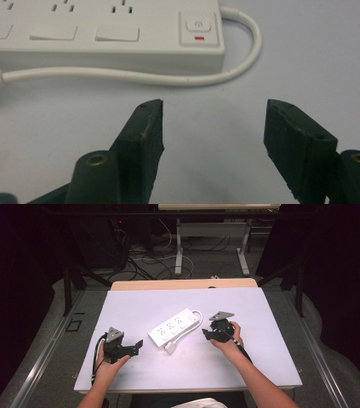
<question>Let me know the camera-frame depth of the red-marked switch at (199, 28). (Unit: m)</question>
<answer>Estimated at 0.173 metres.</answer>
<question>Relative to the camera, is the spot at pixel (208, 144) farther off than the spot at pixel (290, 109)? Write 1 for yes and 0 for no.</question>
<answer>1</answer>
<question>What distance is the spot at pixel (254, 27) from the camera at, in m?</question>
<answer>That's 0.202 metres.</answer>
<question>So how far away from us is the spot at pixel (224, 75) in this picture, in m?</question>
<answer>0.178 metres, roughly.</answer>
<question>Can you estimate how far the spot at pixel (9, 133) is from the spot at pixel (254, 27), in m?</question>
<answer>Close to 0.198 metres.</answer>
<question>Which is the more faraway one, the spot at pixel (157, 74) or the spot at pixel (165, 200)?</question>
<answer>The spot at pixel (157, 74) lies farther out.</answer>
